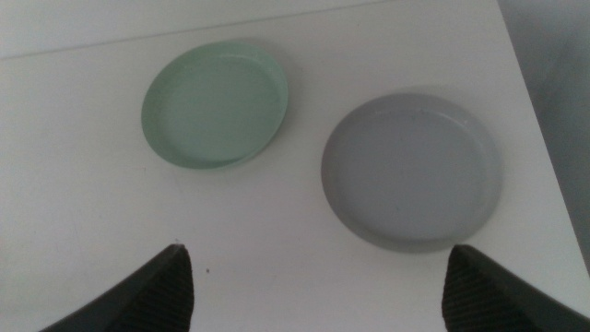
The mint green bowl has a width of 192 millimetres.
The distance between the lens and the mint green bowl is 547 millimetres.
